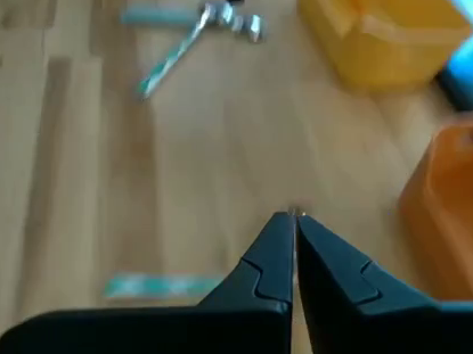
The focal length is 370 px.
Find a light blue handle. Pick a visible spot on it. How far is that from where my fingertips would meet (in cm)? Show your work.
Where the fingertips would meet: pixel (302, 227), depth ≈ 10.9 cm
Light blue handle: pixel (139, 15), depth ≈ 38.3 cm
Forward = object depth − fingertip depth = 38.3 − 10.9 = 27.4 cm
Right of the fingertips ≈ -14.3 cm
Down from the fingertips ≈ -17.5 cm
Straight-line distance = √(forward² + right² + down²) = √(27.4² + (-14.3)² + (-17.5)²) = 35.5 cm
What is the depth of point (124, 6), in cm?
39.3
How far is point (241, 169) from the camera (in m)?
0.305
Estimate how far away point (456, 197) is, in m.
0.330
